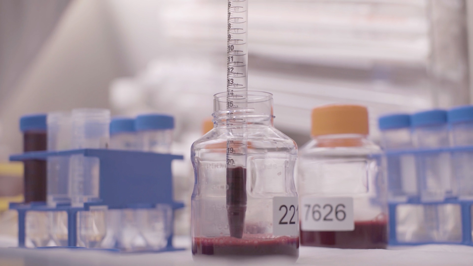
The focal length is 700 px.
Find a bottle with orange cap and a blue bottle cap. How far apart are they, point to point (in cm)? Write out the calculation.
Bottle with orange cap: pixel (341, 182), depth ≈ 61.3 cm
Blue bottle cap: pixel (153, 122), depth ≈ 63.6 cm
Difference in the image plane ≈ 17.5 cm
Depth difference = 63.6 − 61.3 = 2.3 cm
Total distance = √(difference in the image plane² + depth difference²) = √(17.5² + 2.3²) = 17.7 cm
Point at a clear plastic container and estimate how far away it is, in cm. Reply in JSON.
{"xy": [245, 185], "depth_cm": 47.4}
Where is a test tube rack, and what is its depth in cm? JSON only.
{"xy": [114, 185], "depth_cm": 56.5}
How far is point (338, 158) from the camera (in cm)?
61.8
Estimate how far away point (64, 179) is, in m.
0.587
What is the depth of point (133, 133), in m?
0.663
